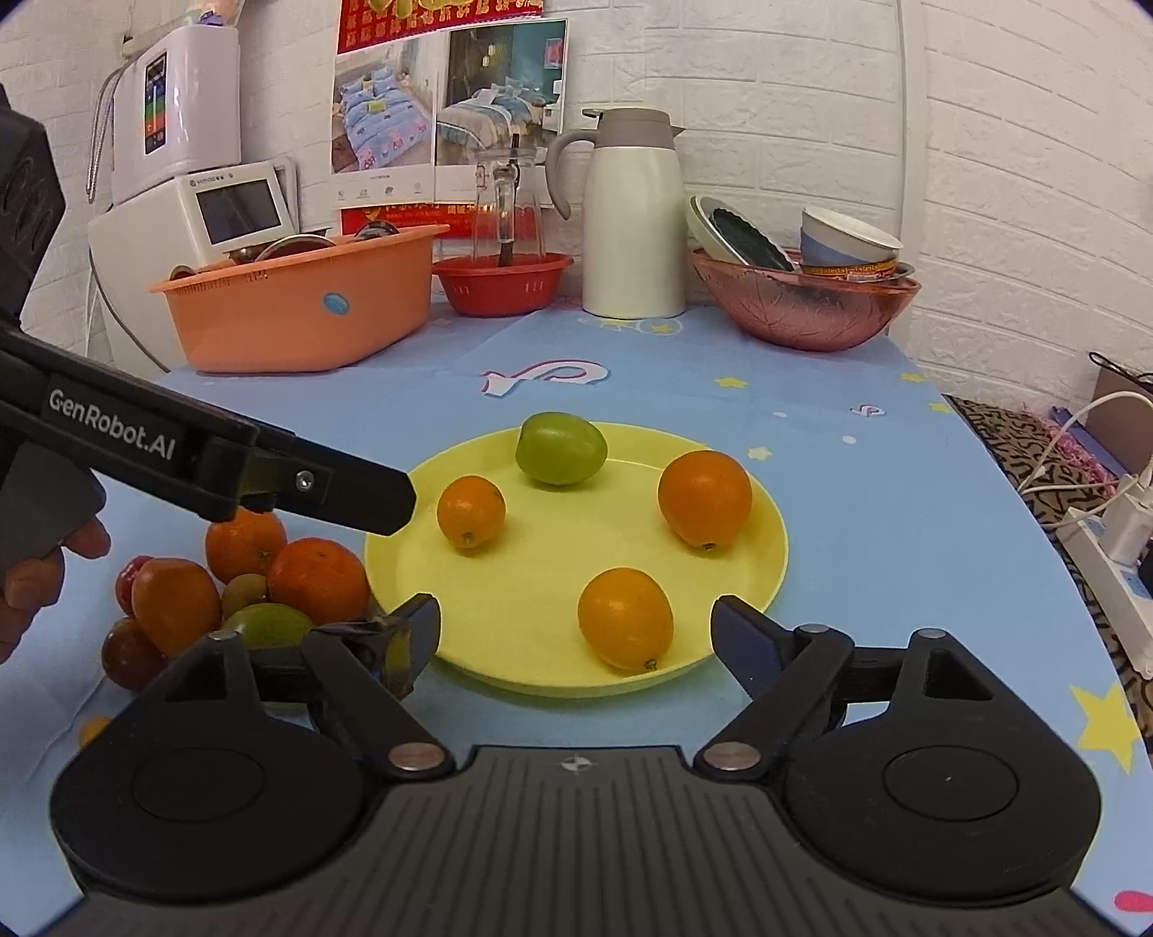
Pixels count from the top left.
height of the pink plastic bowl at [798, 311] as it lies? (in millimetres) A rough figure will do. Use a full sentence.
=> As it sits, the pink plastic bowl at [798, 311] is 78 mm tall.
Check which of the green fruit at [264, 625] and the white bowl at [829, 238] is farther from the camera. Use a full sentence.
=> Out of the green fruit at [264, 625] and the white bowl at [829, 238], the one further from the camera is the white bowl.
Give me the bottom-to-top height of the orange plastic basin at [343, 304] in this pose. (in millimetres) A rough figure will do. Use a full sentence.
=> As it sits, the orange plastic basin at [343, 304] is 110 mm tall.
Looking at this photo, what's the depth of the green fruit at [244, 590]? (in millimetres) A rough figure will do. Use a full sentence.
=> The green fruit at [244, 590] lies at roughly 181 mm from the camera.
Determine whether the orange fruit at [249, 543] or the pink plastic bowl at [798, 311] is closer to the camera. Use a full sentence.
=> Between the orange fruit at [249, 543] and the pink plastic bowl at [798, 311], the one more in the foreground is the orange fruit.
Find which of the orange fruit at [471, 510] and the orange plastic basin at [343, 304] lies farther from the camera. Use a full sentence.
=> Out of the orange fruit at [471, 510] and the orange plastic basin at [343, 304], the one further from the camera is the orange plastic basin.
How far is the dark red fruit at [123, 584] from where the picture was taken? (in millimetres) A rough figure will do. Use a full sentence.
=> The range from the camera to the dark red fruit at [123, 584] is 171 mm.
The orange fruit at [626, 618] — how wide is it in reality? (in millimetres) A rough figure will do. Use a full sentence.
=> The real width of the orange fruit at [626, 618] is roughly 35 mm.
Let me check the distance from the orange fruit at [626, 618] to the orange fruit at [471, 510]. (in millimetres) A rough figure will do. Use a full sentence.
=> A straight line from the orange fruit at [626, 618] to the orange fruit at [471, 510] would be 86 mm long.
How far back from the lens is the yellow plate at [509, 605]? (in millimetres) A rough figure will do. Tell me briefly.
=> The depth of the yellow plate at [509, 605] is 206 mm.
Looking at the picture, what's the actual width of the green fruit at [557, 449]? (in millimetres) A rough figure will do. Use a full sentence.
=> The true width of the green fruit at [557, 449] is 45 mm.
